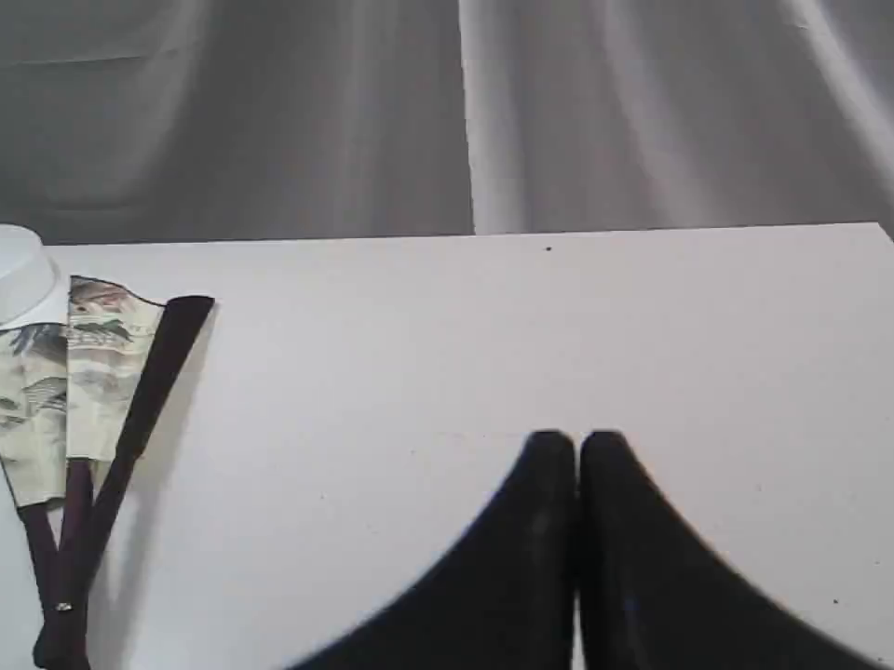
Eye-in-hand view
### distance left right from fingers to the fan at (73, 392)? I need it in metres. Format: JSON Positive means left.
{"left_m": 0.267}

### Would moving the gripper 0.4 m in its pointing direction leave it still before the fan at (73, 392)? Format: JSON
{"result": false}

